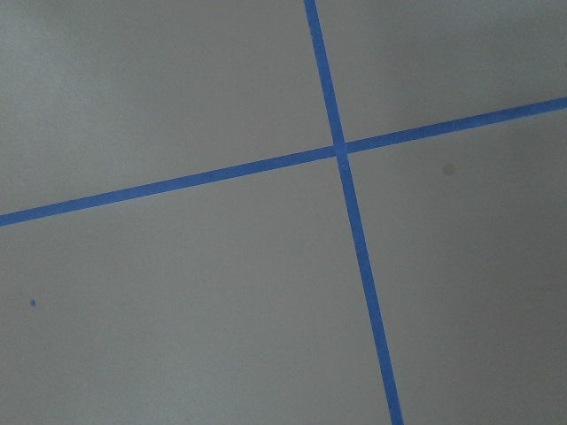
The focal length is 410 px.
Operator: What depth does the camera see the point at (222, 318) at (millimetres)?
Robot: About 367 millimetres
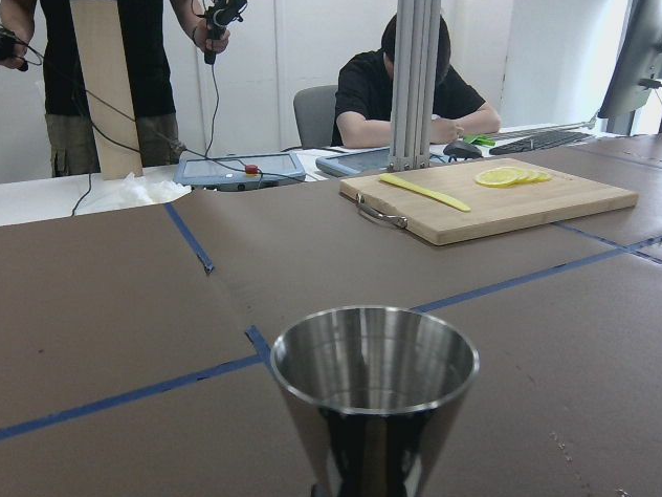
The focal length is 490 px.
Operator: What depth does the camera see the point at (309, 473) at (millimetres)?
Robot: About 253 millimetres
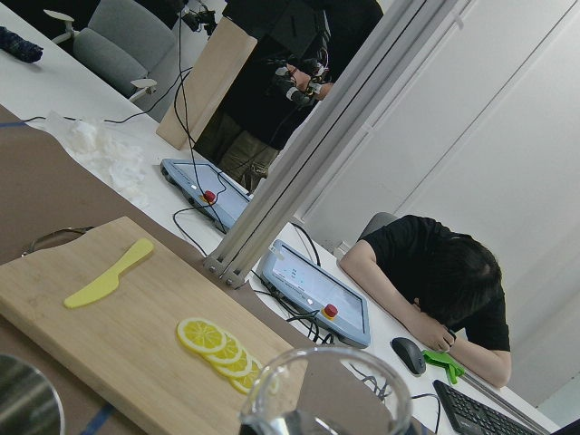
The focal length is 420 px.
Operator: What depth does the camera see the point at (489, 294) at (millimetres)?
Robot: About 1200 millimetres
